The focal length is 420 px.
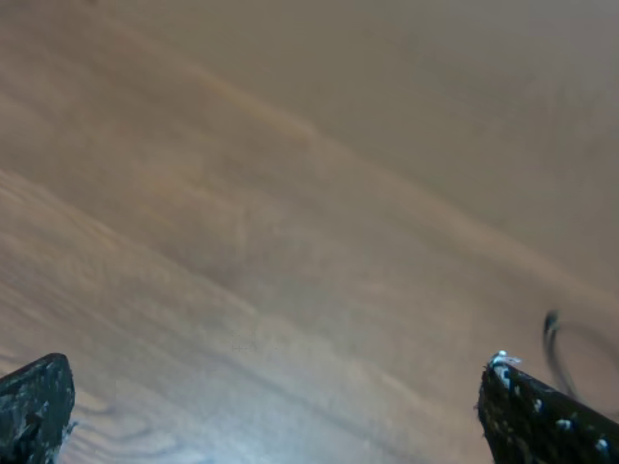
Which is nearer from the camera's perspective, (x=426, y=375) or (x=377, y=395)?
(x=377, y=395)

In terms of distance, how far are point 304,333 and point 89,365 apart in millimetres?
226

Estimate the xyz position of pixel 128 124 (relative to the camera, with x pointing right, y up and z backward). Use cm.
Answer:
(-25.0, 14.9, -56.1)

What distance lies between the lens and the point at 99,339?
389mm

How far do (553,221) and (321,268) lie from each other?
1.441 feet

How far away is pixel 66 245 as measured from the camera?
1.404 ft

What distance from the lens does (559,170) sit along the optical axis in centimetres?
67.1

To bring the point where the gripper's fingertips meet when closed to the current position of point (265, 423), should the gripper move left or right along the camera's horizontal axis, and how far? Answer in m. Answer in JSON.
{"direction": "left", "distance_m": 0.037}

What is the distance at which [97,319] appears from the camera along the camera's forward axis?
0.398 meters

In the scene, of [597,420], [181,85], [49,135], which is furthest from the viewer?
[181,85]

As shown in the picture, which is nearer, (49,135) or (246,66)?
(49,135)

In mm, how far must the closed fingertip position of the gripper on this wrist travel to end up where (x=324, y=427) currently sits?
372

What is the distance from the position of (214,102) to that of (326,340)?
0.413 metres

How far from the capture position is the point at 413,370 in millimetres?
511

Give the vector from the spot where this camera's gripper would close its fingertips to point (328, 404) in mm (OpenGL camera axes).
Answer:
(26, -148, -349)

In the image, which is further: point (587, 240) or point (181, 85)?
point (587, 240)

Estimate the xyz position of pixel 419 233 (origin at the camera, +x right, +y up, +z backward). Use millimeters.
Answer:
(171, -3, -667)

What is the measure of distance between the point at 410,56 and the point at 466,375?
0.447m

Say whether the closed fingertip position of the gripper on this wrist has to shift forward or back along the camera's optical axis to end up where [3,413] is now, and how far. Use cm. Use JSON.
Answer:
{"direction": "back", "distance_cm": 2.6}

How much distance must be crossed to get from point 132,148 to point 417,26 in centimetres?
42.4

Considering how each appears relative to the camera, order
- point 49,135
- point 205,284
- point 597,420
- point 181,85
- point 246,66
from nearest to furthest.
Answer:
point 597,420 → point 205,284 → point 49,135 → point 181,85 → point 246,66

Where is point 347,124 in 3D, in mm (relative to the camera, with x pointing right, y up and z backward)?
(63, 183, -718)

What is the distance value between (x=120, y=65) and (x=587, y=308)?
85.2 centimetres

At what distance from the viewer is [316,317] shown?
50.0 centimetres

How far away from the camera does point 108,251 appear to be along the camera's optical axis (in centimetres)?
44.4

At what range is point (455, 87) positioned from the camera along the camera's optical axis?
629 millimetres

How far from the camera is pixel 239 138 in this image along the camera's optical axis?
2.081 ft
